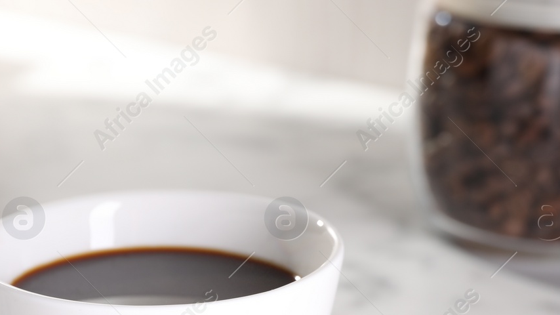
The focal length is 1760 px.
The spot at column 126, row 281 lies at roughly 43.4 cm from the camera.
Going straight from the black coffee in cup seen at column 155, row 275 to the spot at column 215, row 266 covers 1.7 cm.
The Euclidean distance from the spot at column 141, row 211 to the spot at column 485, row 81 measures 20.0 cm.
